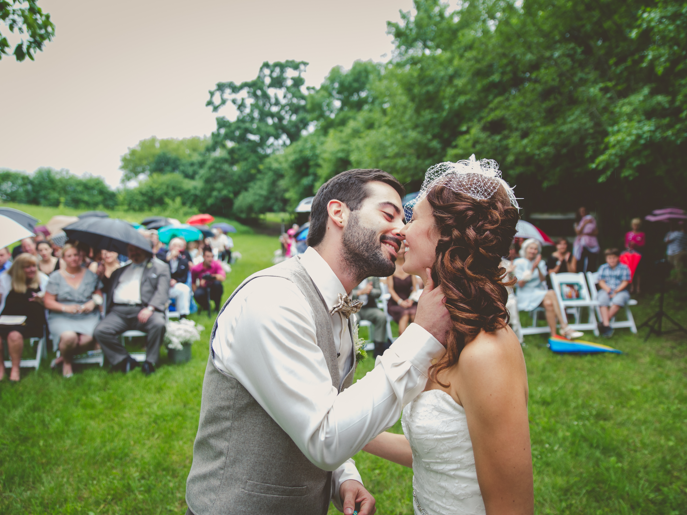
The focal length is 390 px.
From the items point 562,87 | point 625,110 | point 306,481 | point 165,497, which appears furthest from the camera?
point 562,87

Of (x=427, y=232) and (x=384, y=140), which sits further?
(x=384, y=140)

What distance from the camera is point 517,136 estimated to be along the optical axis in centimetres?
1090

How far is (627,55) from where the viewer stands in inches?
414

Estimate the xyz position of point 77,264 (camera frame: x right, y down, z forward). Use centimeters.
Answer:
(-428, 11, 629)

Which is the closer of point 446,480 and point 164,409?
point 446,480

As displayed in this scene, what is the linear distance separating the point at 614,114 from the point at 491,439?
10522 millimetres

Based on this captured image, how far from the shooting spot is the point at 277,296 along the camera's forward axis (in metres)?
1.33

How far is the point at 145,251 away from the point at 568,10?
39.9ft

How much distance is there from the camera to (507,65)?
11.6 meters

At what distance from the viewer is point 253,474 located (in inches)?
54.1

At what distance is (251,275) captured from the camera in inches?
52.6

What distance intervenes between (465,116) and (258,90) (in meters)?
39.0

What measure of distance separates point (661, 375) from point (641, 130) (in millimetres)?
4873

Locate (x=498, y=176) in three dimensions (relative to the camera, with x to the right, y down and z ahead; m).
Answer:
(0.81, -0.42, 2.01)

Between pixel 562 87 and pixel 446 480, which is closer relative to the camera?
pixel 446 480

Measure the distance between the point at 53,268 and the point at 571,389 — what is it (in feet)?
31.0

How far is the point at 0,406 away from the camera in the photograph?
184 inches

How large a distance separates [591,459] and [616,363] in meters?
3.15

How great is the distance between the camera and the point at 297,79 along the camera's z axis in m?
46.8

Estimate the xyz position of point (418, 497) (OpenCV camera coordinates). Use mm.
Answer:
(382, 1224, 1982)

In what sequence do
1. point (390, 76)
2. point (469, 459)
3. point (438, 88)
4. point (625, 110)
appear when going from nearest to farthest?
point (469, 459), point (625, 110), point (438, 88), point (390, 76)

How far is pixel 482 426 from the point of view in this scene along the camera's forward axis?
155 centimetres
